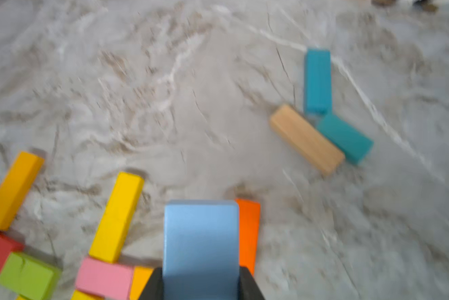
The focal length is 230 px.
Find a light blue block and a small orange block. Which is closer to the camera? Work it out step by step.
Light blue block: pixel (318, 94), depth ≈ 29.0 cm
Small orange block: pixel (250, 207), depth ≈ 24.6 cm
Comparison: 24.6 < 29.0
Closer: small orange block
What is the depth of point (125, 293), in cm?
22.9
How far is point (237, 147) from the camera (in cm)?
28.9
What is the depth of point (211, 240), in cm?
8.2
